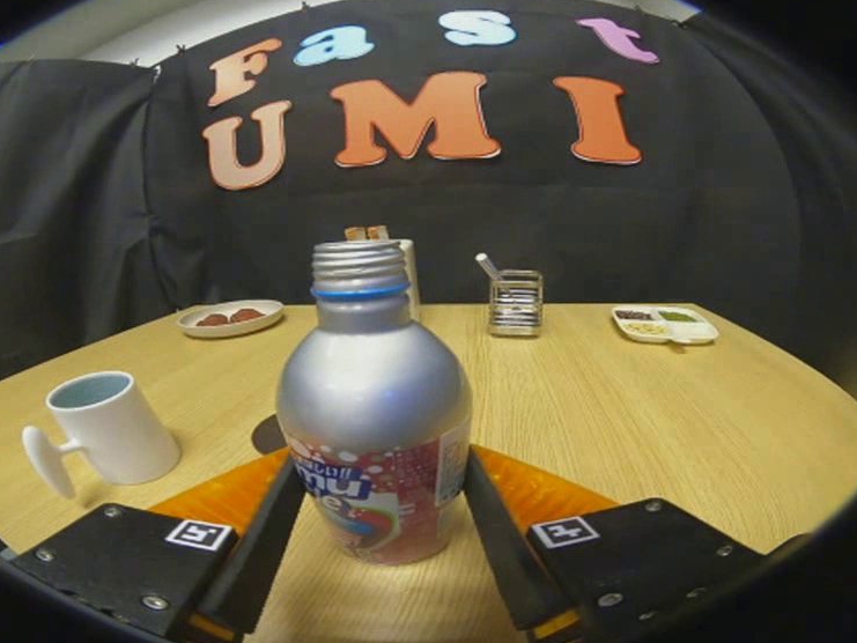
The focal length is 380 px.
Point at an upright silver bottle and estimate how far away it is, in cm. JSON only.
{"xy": [374, 400], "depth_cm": 10.3}
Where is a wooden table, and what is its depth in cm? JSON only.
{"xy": [663, 412], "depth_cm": 26.7}
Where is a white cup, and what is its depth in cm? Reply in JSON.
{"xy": [108, 429], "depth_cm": 21.2}
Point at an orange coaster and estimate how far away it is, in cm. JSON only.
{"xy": [536, 487], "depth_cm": 10.8}
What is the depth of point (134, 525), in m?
0.071
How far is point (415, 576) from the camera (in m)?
0.152
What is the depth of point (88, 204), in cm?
78.1
